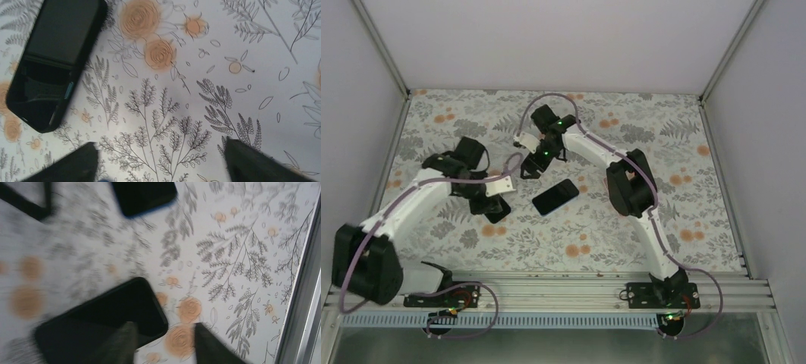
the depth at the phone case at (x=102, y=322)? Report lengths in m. Its depth is about 0.192 m.
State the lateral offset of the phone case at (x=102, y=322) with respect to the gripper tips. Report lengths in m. 0.072 m to the left, more or less.
